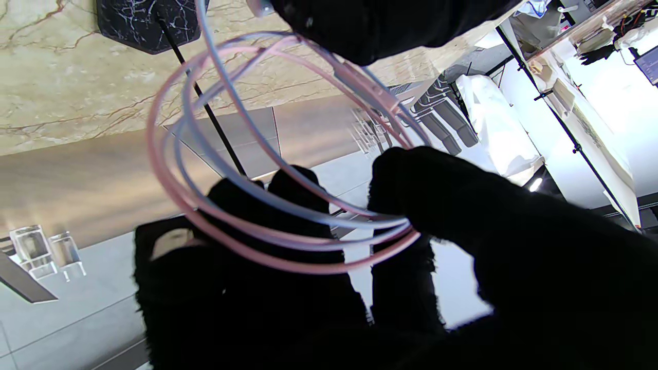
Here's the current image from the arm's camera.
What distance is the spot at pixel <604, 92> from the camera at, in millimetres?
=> It's roughly 2813 millimetres from the lens.
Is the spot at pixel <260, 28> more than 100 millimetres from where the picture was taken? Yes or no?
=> Yes.
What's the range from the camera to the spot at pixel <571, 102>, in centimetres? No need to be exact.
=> Approximately 203 centimetres.
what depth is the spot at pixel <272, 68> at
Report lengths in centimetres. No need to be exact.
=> Maybe 45 centimetres.
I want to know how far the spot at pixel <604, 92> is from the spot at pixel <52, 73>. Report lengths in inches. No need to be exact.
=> They're about 161 inches apart.
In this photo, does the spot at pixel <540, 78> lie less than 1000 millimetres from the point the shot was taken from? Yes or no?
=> No.
